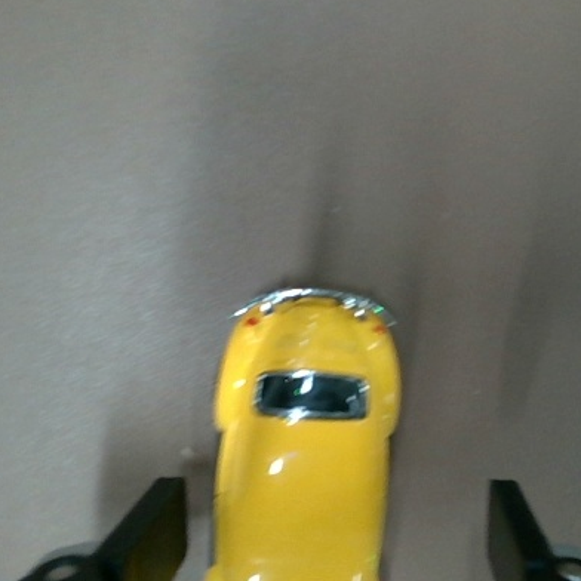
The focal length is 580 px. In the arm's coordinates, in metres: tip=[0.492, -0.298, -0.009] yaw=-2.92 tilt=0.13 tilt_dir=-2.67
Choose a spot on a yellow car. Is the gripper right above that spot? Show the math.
Yellow car: pixel (300, 488)
Where the gripper would land: (339, 497)
Offset right in the image ≈ -0.010 m
Offset up in the image ≈ 0.019 m
Image right, in the arm's axes = (cos(yaw), sin(yaw)) = (cos(-2.92), sin(-2.92)) = (-0.976, -0.220)
Image up, in the arm's axes = (-sin(yaw), cos(yaw)) = (0.220, -0.976)
Move = offset right × image right + offset up × image up = -0.010 × (-0.976, -0.220) + 0.019 × (0.220, -0.976) = (0.014, -0.016) m
Goal = tip + move = (0.492, -0.298) + (0.014, -0.016) = (0.506, -0.314) m
Distance to move = √(0.014² + (-0.016)²) = 0.021 m
Lined up (within 0.02 m)? 0.021 ≥ 0.02, so no
